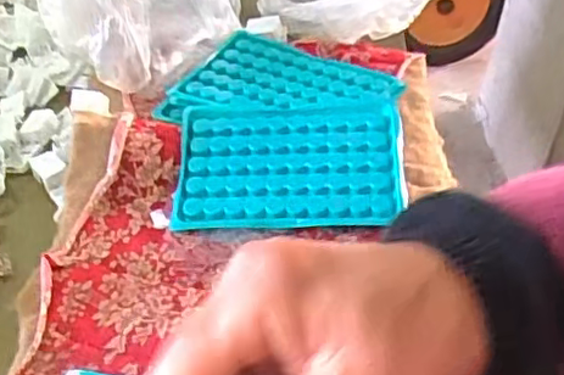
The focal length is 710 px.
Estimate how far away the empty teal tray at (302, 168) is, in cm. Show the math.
Edge pixels: (179, 171), (403, 168)
Physical size ≈ 13.1 cm
Size in the image = sqrt((403 - 179)^2 + (171 - 168)^2) = 224 px
Depth = focal length * physical size / size in the image = 710 * 13.1 / 224 = 41.5 cm
